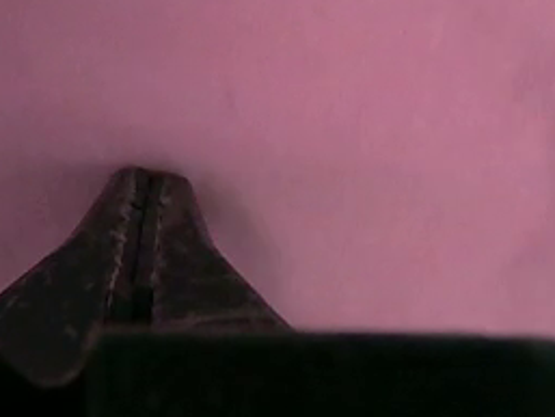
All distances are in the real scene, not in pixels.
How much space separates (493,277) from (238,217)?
0.156ft

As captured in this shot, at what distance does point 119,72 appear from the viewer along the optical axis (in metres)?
0.14

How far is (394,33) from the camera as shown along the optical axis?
0.15 metres

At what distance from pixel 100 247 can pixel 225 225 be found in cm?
4.8

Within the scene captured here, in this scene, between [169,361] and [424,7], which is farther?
[424,7]

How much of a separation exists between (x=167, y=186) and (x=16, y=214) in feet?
0.10

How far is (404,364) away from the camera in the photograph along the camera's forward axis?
3.6 centimetres

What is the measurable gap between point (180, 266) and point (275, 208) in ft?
0.17

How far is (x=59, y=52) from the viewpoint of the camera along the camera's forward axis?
14.1cm

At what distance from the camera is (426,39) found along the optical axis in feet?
0.49

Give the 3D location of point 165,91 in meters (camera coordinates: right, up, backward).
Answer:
(-0.020, 0.020, -0.145)

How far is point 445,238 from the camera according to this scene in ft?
0.52

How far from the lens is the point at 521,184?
15.7 centimetres

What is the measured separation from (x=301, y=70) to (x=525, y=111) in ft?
0.13

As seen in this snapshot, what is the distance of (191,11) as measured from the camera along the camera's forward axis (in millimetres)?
142

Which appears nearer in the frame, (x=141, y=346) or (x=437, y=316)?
(x=141, y=346)

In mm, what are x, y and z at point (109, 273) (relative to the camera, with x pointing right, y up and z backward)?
(-20, -7, -98)

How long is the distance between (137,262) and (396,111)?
0.213ft

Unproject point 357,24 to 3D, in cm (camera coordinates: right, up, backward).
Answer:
(1.4, 3.2, -14.6)

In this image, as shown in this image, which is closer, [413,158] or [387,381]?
[387,381]

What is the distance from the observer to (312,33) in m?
0.15
